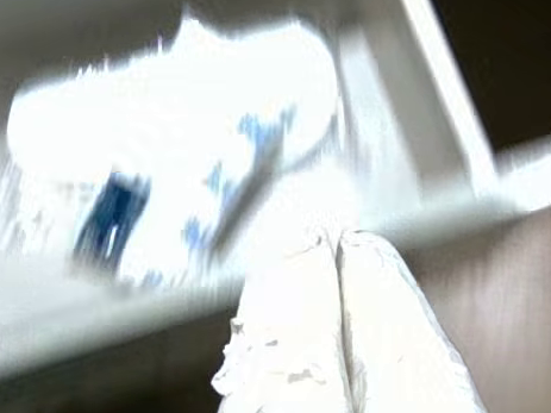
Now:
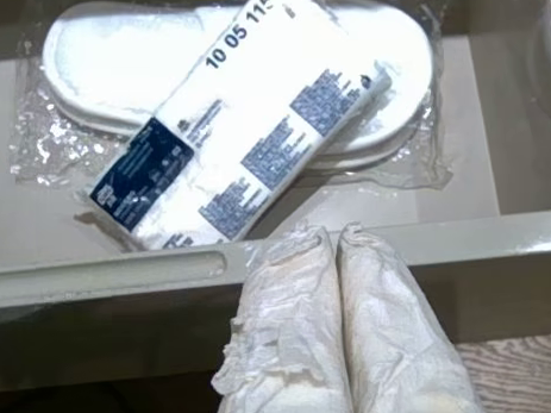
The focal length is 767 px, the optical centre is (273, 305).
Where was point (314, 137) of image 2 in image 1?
[253, 147]
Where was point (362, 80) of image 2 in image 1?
[277, 95]
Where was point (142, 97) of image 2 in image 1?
[100, 147]
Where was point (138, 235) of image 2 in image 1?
[124, 261]
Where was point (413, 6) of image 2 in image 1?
[307, 16]
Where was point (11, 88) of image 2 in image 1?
out of view
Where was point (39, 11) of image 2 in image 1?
out of view
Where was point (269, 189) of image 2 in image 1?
[222, 201]
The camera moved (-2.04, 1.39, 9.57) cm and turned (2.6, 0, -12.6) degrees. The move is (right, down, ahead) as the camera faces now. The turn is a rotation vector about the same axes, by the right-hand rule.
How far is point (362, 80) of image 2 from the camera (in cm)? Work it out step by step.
Match in image 1: (277, 95)
Lens distortion: small
With the camera's turn undone = (277, 95) rotated by (-2.6, 0, 12.6) degrees = (318, 138)
Parallax in y = 138 - 80 = 58 px
Pixels from centre = 138 - 305 = -167 px
Depth = (focal length * move down - pixels from centre * move ahead) / parallax = (767 * 1.39 - (-167) * 9.57) / 58 = (1066.13 - (-1598.19)) / 58 = 2664.32 / 58 = 45.9 cm
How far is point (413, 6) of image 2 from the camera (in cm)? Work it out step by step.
Match in image 1: (307, 16)
Lens distortion: small
With the camera's turn undone = (307, 16) rotated by (-2.6, 0, 12.6) degrees = (364, 69)
Parallax in y = 69 - 6 = 63 px
Pixels from centre = 69 - 305 = -236 px
Depth = (focal length * move down - pixels from centre * move ahead) / parallax = (767 * 1.39 - (-236) * 9.57) / 63 = (1066.13 - (-2258.52)) / 63 = 3324.65 / 63 = 52.8 cm
